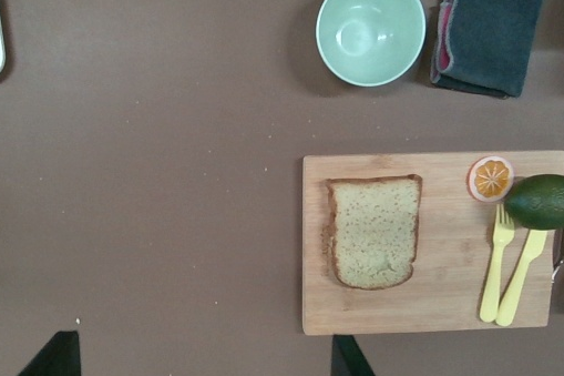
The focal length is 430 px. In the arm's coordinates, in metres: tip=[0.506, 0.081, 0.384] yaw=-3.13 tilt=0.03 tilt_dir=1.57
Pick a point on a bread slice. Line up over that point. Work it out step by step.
Bread slice: at (373, 224)
Spot straight below the gripper: (226, 190)
Error right in the image ≈ 0.181 m
Error up in the image ≈ -0.039 m
Image right, in the arm's axes = (cos(yaw), sin(yaw)) = (cos(-3.13), sin(-3.13)) = (-1.000, -0.012)
Image up, in the arm's axes = (-sin(yaw), cos(yaw)) = (0.012, -1.000)
Move = error right × image right + error up × image up = 0.181 × (-1.000, -0.012) + (-0.039) × (0.012, -1.000) = (-0.181, 0.037) m
New position = tip + move = (0.506, 0.081) + (-0.181, 0.037) = (0.325, 0.118) m
Distance to move = √((-0.181)² + 0.037²) = 0.185 m
Lined up to begin with (within 0.02 m)? 0.185 ≥ 0.02, so no
